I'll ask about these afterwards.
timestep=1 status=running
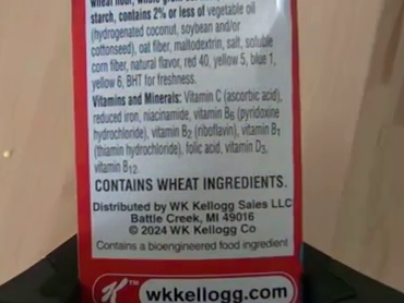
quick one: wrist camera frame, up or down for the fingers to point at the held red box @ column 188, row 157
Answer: Up
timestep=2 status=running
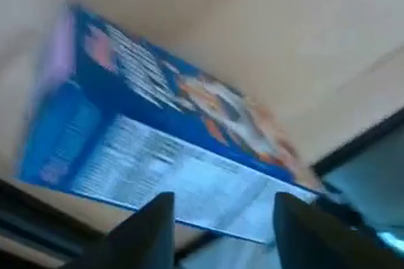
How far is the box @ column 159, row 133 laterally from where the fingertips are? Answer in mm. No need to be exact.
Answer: 22 mm left
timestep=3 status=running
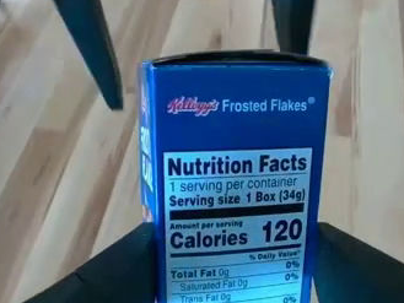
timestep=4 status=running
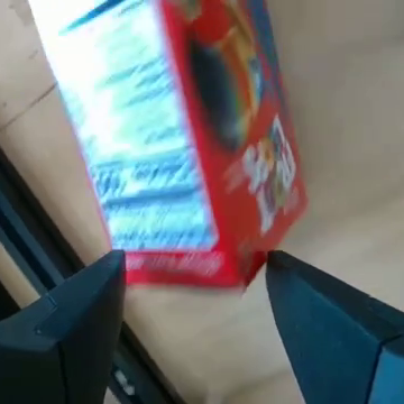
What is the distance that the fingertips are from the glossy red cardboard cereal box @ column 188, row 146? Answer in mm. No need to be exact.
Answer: 39 mm
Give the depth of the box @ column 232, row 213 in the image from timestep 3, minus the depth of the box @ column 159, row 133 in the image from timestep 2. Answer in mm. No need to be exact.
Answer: -25 mm
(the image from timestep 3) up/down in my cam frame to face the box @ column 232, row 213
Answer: Up
